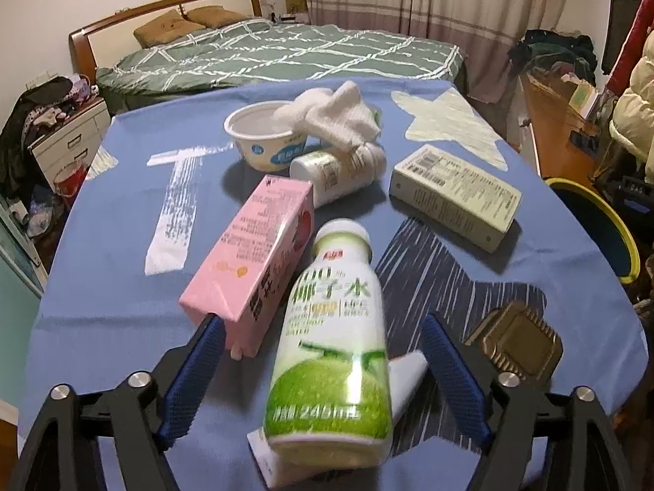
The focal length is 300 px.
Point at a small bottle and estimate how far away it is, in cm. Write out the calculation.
Pixel: (327, 174)
Edges: (331, 152), (350, 193)
Span in the image = √((350 − 331)² + (193 − 152)²) = 45 px
Real span ≈ 4.0 cm
Depth = focal length × real span / span in the image = 300 × 4.0 / 45 = 26.7 cm
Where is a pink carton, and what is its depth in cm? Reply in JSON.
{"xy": [248, 262], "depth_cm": 16.8}
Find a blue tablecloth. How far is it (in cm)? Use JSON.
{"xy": [101, 311], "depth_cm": 19.5}
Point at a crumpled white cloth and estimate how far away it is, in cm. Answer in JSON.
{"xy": [327, 115], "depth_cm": 26.3}
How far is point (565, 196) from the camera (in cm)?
41.3
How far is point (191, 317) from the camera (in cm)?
15.9
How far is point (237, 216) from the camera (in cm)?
19.3
